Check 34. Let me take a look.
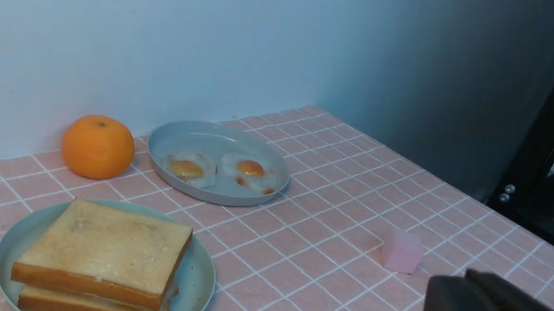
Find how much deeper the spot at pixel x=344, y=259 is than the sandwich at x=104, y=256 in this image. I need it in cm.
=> 18.0
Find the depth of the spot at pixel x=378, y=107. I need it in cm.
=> 119.2
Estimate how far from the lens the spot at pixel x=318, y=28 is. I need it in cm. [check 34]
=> 89.4
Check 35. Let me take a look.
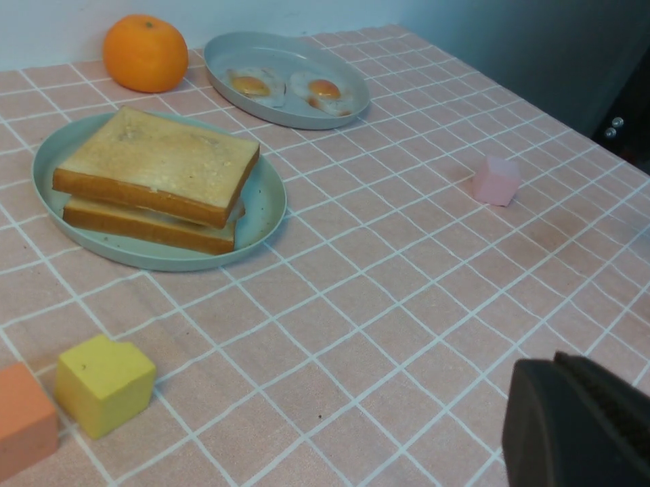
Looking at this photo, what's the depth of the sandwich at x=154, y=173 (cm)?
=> 42.4
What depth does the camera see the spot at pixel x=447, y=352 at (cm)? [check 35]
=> 43.8
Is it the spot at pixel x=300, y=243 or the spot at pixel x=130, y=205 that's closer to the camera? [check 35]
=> spot at pixel x=130, y=205
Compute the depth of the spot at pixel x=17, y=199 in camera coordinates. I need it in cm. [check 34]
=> 55.0
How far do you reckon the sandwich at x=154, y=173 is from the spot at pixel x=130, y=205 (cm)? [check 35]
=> 2.9
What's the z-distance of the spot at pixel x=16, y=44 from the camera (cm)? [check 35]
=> 54.4
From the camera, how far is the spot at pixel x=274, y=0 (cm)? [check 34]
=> 78.5
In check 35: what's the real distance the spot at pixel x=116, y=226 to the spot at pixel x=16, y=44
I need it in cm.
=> 24.3
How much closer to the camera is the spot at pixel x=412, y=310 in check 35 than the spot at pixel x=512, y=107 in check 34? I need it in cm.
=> 143.2
